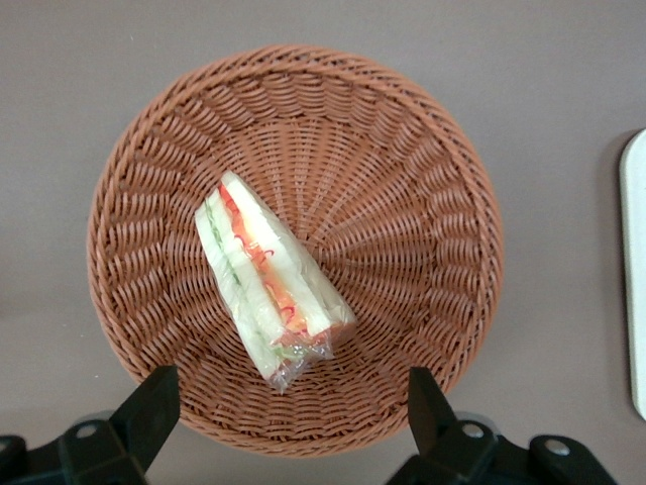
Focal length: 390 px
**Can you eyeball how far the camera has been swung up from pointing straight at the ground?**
About 7 degrees

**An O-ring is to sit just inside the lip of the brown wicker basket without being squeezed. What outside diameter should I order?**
About 27 centimetres

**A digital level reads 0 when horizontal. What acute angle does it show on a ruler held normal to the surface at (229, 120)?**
About 26 degrees

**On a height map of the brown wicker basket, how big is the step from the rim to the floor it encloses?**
About 5 centimetres

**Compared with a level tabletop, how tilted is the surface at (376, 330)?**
About 1 degree

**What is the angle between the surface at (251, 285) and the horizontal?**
About 46 degrees

